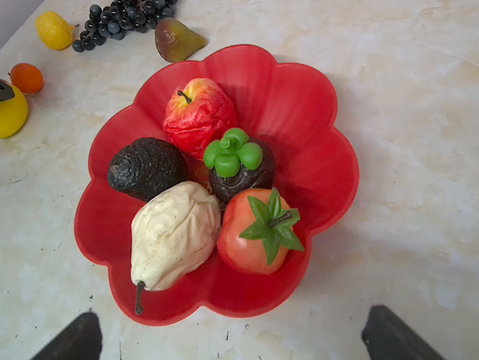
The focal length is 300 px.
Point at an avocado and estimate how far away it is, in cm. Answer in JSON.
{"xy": [147, 168], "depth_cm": 25.8}
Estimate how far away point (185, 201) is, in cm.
23.4
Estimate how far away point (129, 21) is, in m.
0.461
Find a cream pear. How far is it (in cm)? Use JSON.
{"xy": [173, 233], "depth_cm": 22.1}
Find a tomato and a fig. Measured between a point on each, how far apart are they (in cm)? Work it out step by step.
Tomato: at (257, 233), depth ~ 19.8 cm
Fig: at (176, 39), depth ~ 38.8 cm
Offset across the image ~ 20.7 cm
Depth offset = 38.8 - 19.8 = 19.0 cm
Distance = sqrt(offset across the image**2 + depth offset**2) = sqrt(20.7**2 + 19.0**2) = 28.1 cm
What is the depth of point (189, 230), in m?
0.228
